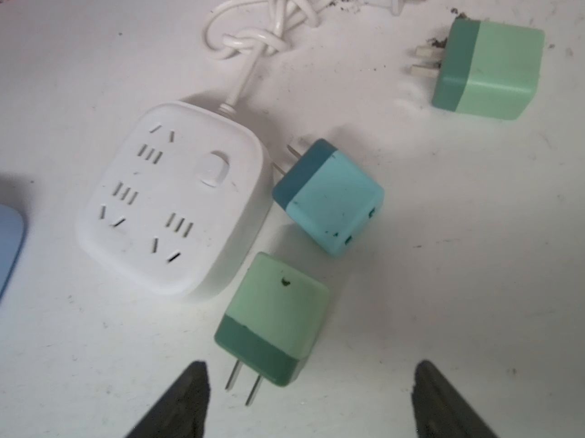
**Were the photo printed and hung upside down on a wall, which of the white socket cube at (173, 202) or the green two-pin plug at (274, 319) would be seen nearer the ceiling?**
the green two-pin plug

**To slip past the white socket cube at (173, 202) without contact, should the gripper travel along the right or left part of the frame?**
right

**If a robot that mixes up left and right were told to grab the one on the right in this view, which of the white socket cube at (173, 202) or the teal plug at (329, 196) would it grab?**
the white socket cube

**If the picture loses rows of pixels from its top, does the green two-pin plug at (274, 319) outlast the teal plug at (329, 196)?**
yes

